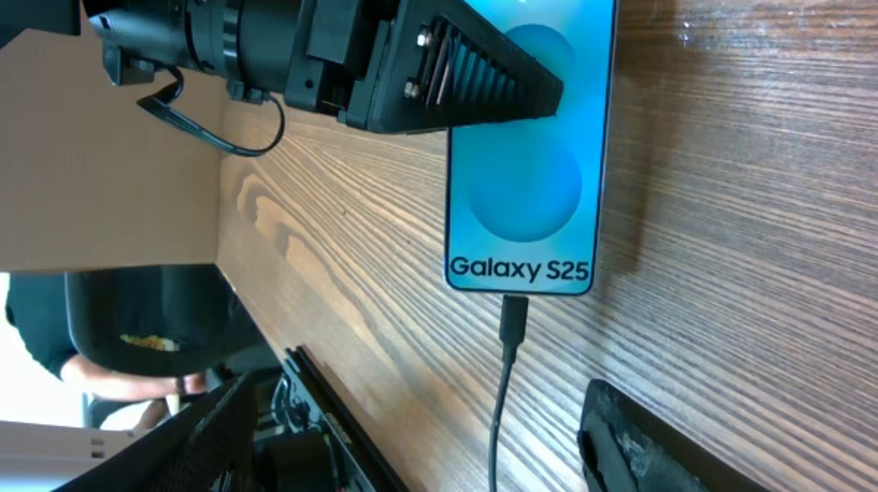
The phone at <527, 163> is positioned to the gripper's right.
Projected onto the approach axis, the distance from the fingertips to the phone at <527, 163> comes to 13.2 centimeters.
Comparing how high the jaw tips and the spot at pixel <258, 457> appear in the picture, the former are higher.
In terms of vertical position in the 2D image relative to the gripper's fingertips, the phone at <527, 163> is further up.
